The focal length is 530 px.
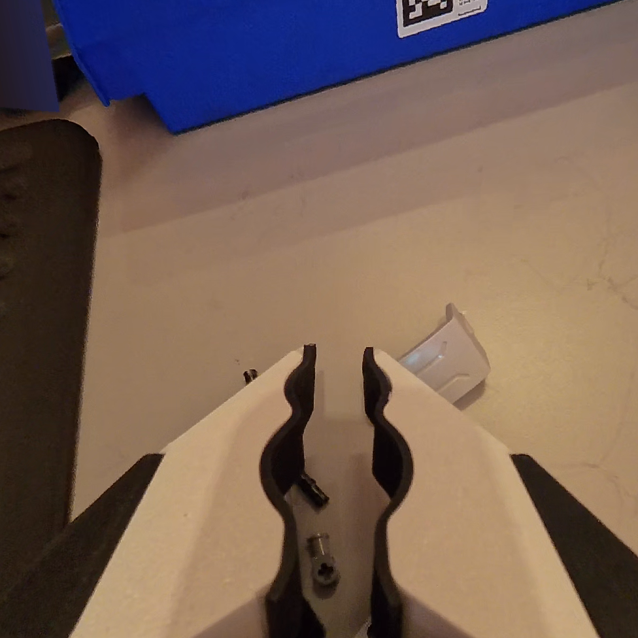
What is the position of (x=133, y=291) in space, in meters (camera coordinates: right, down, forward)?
(-0.079, -0.009, 0.234)

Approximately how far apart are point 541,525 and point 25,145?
0.901ft

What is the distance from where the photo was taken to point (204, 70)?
251 millimetres

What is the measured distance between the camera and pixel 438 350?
170mm

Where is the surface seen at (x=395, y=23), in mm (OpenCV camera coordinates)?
(34, -125, 253)

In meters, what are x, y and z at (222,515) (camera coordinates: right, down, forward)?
(-0.015, 0.031, 0.078)

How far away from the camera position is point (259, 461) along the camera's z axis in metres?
0.089

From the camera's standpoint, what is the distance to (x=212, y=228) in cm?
24.4

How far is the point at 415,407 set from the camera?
4.11 inches

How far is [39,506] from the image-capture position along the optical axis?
0.575ft

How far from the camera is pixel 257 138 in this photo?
0.268 metres

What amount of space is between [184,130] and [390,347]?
159 mm

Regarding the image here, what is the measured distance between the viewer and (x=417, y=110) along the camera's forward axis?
0.257 m

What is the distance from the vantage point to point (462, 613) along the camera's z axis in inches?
2.42
